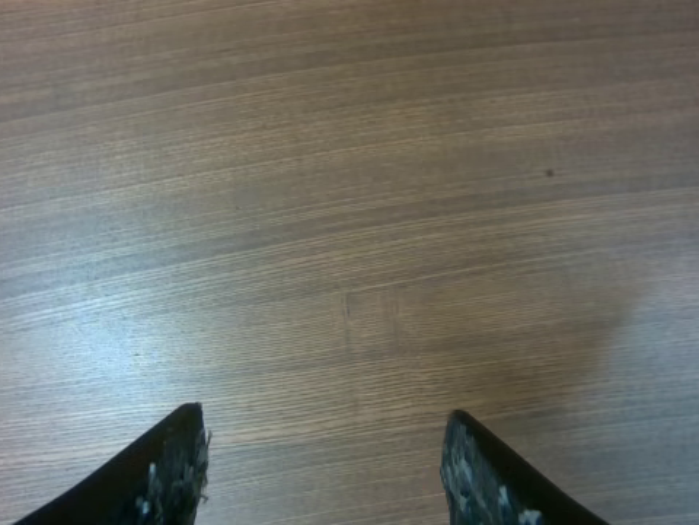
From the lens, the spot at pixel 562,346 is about 35.3 centimeters away.
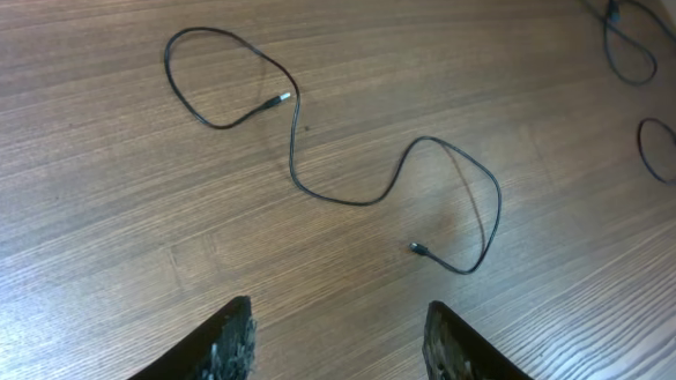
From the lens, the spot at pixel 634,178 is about 56.3 centimeters away.
